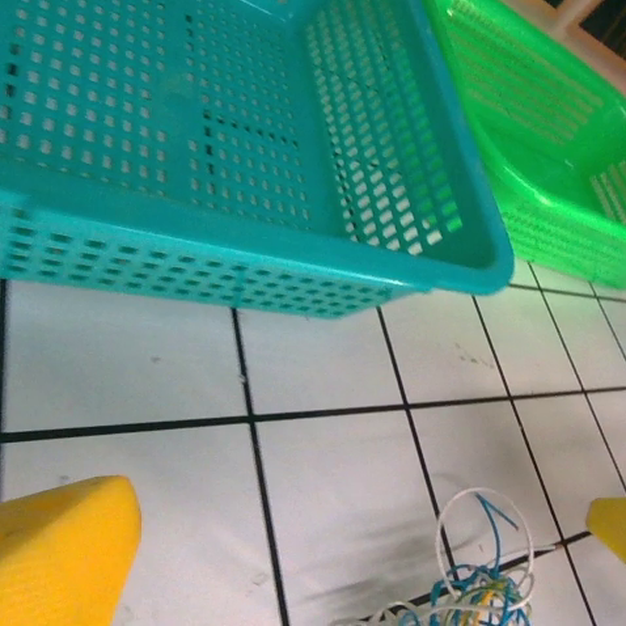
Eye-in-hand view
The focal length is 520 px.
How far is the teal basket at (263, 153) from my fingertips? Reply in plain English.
Around 29.3cm, I'd say.

